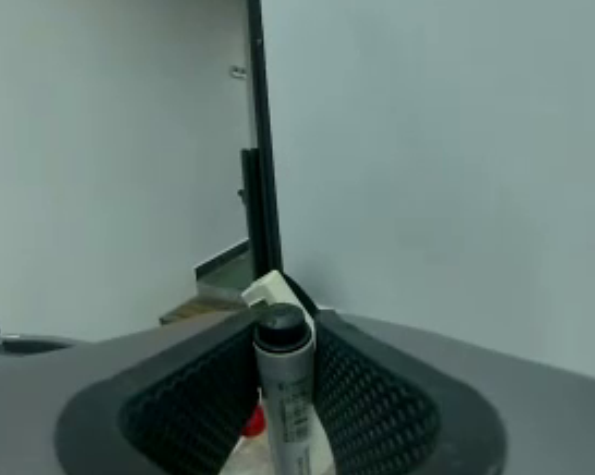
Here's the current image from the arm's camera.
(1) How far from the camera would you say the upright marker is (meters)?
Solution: 0.114
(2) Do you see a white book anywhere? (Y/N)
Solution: N
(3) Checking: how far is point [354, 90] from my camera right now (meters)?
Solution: 0.256
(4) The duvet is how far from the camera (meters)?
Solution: can't see any duvet
